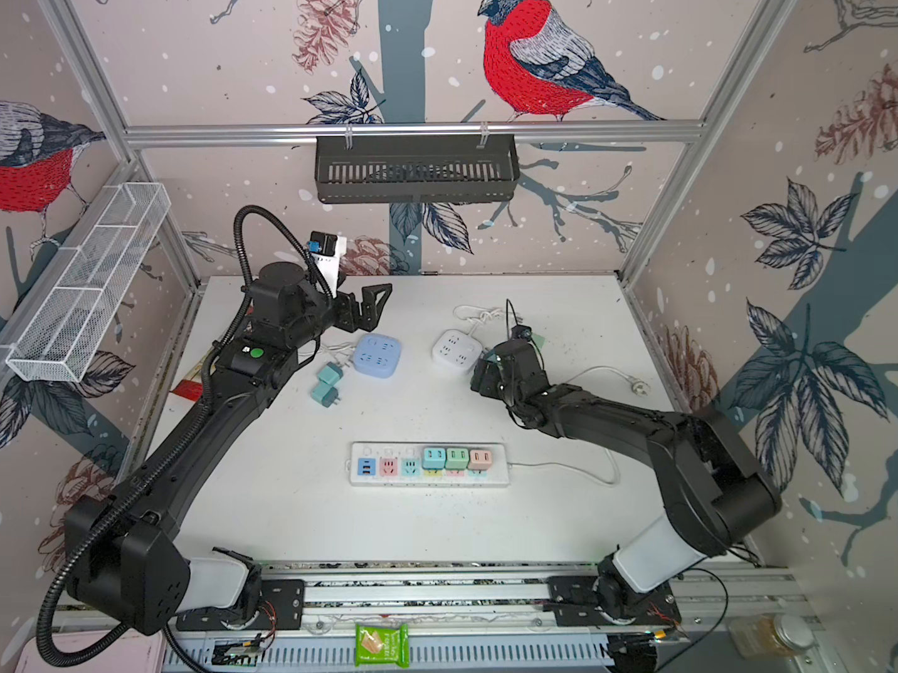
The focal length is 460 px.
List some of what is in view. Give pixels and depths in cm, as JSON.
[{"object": "green charger plug", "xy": [456, 458], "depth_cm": 83.4}, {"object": "pink USB charger plug", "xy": [480, 460], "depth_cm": 83.3}, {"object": "white multicolour power strip", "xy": [401, 464], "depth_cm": 87.5}, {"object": "blue square power socket", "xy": [379, 355], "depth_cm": 104.2}, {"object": "white square power socket", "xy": [461, 350], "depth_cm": 104.4}]
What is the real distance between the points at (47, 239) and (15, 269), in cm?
9.3
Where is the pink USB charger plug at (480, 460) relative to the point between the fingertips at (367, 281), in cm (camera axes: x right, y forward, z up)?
20.3, 7.9, -32.2
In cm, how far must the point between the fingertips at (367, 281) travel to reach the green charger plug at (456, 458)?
36.5
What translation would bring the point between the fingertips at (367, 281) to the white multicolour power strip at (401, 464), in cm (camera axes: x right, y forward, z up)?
6.0, 12.1, -34.3
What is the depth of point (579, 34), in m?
0.834
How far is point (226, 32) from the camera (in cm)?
82.2
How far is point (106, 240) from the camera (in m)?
0.871
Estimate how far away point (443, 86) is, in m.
0.905
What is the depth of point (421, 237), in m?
1.191
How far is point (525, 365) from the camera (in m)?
0.731
